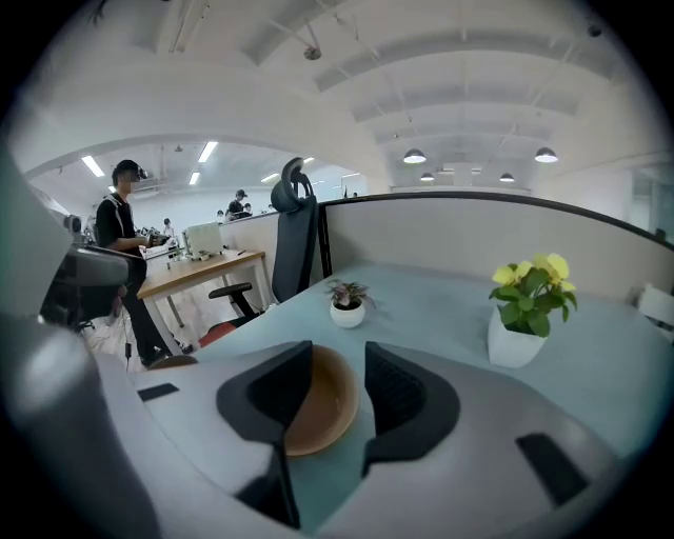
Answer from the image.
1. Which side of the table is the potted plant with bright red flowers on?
Right side, but its flowers are yellow.
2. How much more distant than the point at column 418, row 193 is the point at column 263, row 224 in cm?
51.4
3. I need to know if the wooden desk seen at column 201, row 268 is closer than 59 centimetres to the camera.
No
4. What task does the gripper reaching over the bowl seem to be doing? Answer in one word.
Grasping
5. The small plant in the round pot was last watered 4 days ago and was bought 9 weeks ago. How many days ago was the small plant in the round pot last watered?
It was last watered 4 days ago.
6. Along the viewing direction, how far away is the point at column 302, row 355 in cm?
8.6
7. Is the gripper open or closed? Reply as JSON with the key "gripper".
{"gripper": "open"}
